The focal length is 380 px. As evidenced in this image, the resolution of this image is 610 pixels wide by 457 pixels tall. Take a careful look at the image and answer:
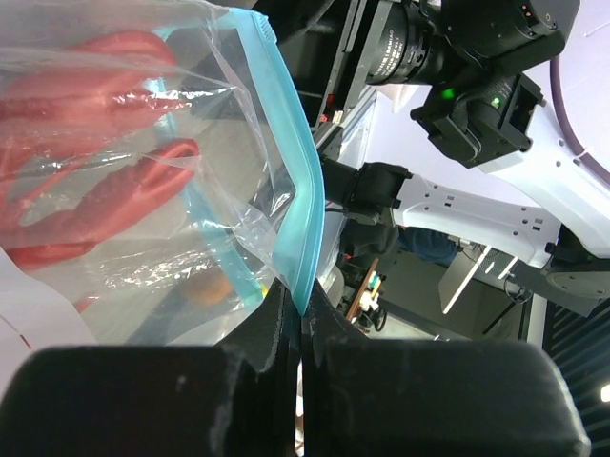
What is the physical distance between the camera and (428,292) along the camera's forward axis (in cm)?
358.6

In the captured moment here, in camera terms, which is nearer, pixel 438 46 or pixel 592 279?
pixel 438 46

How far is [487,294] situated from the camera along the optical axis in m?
3.491

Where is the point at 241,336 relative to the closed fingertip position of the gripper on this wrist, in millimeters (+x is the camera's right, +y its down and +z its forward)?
(-11, 5, -68)

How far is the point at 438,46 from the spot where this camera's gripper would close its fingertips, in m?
0.216

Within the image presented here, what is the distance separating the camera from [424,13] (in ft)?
0.833

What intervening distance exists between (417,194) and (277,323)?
0.450m

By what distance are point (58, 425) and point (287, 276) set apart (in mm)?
100

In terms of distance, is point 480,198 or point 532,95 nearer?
point 532,95

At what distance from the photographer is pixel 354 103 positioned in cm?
25.1

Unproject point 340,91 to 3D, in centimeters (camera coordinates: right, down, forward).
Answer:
(2.3, -9.2, 24.7)

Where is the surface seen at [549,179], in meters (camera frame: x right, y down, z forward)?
(0.214, -0.045, 0.325)

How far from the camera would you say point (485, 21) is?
0.751ft

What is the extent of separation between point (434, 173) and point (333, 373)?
87.3 centimetres

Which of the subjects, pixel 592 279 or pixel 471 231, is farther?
pixel 471 231

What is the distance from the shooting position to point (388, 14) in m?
0.236

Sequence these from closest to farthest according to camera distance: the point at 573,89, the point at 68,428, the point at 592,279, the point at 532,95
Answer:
the point at 68,428 → the point at 532,95 → the point at 592,279 → the point at 573,89

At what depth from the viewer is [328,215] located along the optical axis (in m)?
0.813

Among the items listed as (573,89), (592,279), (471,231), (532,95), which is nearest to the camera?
(532,95)

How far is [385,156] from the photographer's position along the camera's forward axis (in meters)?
0.880

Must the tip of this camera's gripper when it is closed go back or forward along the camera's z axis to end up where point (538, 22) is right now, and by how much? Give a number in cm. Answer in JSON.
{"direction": "forward", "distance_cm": 6.1}

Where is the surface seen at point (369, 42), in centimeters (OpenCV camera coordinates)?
(3.8, -11.4, 22.4)

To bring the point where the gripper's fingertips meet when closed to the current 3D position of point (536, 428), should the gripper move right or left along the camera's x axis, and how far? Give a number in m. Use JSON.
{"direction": "right", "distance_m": 0.022}

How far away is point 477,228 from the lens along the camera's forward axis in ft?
1.523

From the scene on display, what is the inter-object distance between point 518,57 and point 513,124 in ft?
0.226

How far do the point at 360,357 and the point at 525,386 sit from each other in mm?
14

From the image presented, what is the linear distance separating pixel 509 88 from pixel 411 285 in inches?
138.20
